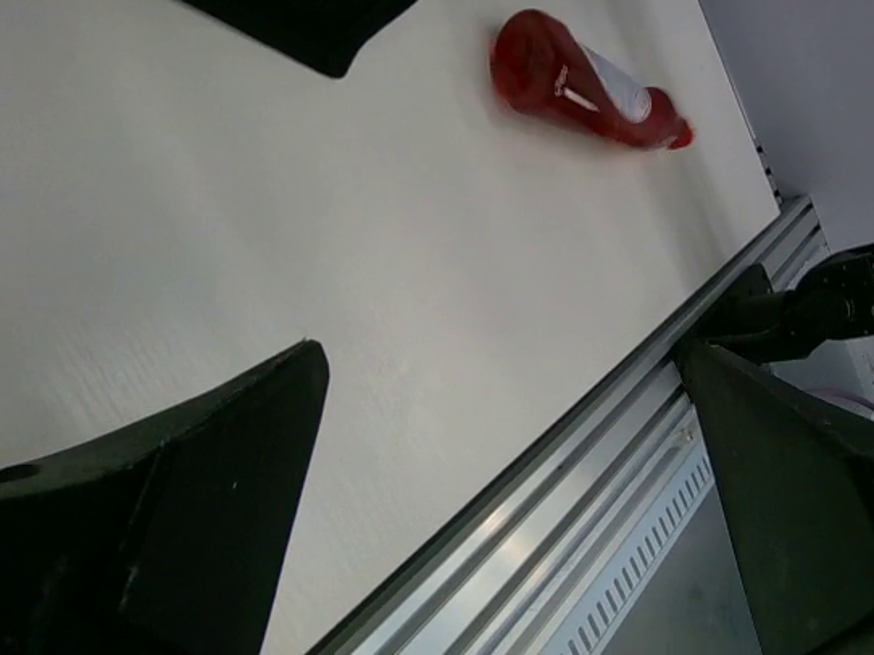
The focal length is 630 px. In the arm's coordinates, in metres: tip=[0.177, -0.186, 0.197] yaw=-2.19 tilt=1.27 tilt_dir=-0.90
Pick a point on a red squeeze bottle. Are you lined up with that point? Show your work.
Red squeeze bottle: pixel (545, 75)
Spot straight below the gripper: (229, 404)
Error right in the picture ≈ 0.161 m
Error up in the picture ≈ 0.227 m
Picture right, in the arm's axes = (cos(yaw), sin(yaw)) = (cos(-2.19), sin(-2.19)) = (-0.580, -0.814)
Picture up, in the arm's axes = (-sin(yaw), cos(yaw)) = (0.814, -0.580)
Move = error right * picture right + error up * picture up = 0.161 * (-0.580, -0.814) + 0.227 * (0.814, -0.580) = (0.091, -0.263) m
New position = tip + move = (0.177, -0.186) + (0.091, -0.263) = (0.268, -0.449) m
Length of the move = sqrt(0.091^2 + (-0.263)^2) = 0.278 m
Lined up (within 0.02 m)? 0.278 >= 0.02, so no
